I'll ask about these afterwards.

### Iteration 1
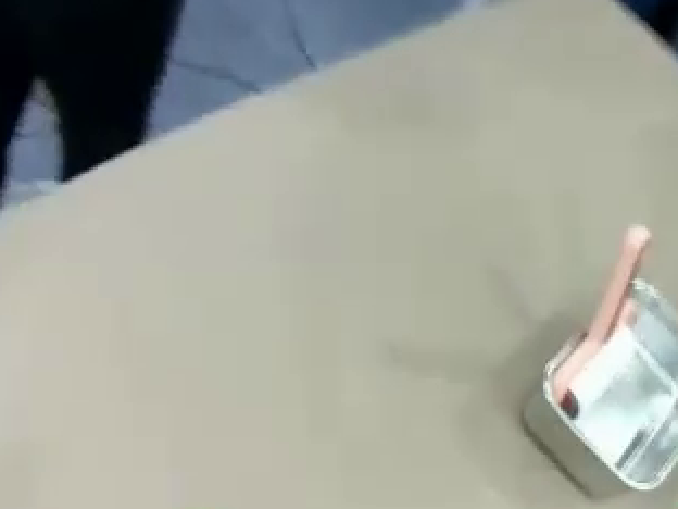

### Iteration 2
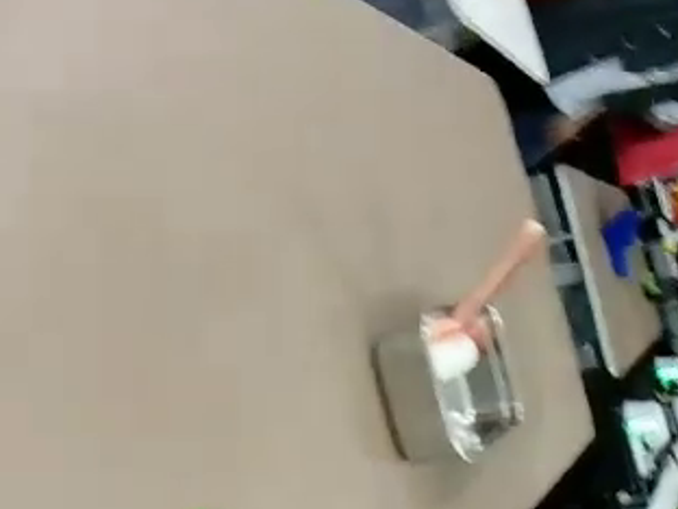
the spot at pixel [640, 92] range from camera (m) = 1.953
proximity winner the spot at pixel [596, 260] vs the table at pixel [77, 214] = table at pixel [77, 214]
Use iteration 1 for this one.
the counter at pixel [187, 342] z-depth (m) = 0.555
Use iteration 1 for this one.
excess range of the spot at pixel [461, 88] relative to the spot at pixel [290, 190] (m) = 0.154
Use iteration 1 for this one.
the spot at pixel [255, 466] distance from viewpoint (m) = 0.520
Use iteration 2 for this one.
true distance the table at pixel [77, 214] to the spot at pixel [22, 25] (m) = 0.112
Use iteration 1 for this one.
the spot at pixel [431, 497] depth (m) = 0.548
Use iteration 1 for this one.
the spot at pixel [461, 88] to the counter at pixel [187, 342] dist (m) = 0.423
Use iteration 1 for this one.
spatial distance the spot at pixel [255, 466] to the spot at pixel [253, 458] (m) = 0.006
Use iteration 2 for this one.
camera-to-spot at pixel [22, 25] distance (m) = 0.406
